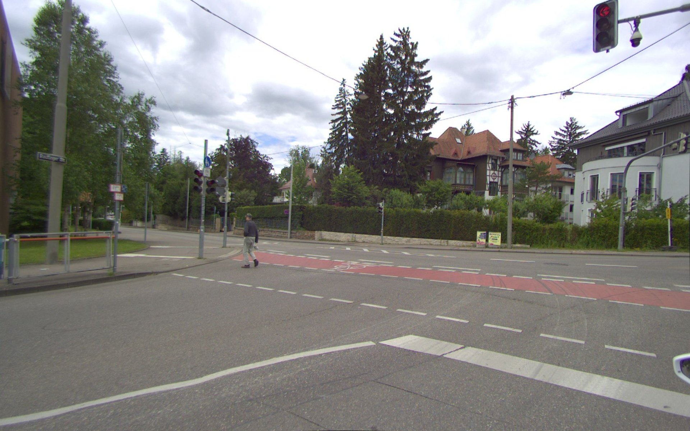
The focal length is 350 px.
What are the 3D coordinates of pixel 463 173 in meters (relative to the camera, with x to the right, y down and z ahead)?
(17.02, -6.29, 52.15)

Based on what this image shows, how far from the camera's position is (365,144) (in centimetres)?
4122

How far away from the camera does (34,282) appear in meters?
7.62

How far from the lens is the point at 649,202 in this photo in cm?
3011

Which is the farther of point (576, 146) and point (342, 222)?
point (576, 146)

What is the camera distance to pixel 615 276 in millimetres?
9452

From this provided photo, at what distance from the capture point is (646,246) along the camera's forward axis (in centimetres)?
2224

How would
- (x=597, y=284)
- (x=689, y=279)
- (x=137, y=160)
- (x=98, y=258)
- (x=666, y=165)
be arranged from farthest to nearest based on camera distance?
(x=666, y=165), (x=137, y=160), (x=98, y=258), (x=689, y=279), (x=597, y=284)

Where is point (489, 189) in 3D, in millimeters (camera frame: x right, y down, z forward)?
(20605, -4032, 51281)

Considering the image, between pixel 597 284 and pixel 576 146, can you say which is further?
pixel 576 146

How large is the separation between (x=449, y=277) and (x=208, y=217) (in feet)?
160

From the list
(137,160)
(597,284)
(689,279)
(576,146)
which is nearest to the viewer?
(597,284)

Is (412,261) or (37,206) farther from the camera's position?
(37,206)

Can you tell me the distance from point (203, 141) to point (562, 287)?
12102mm

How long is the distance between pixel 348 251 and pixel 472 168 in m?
41.8

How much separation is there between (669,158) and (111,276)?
38.4 m

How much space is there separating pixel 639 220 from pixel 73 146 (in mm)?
33217

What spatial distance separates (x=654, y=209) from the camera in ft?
89.0

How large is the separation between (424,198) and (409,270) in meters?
27.5

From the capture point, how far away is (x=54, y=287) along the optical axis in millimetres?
7639

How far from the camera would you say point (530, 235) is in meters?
24.8

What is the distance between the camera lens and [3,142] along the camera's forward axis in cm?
1792

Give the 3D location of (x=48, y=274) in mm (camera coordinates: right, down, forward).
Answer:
(-7180, 1306, 8489)
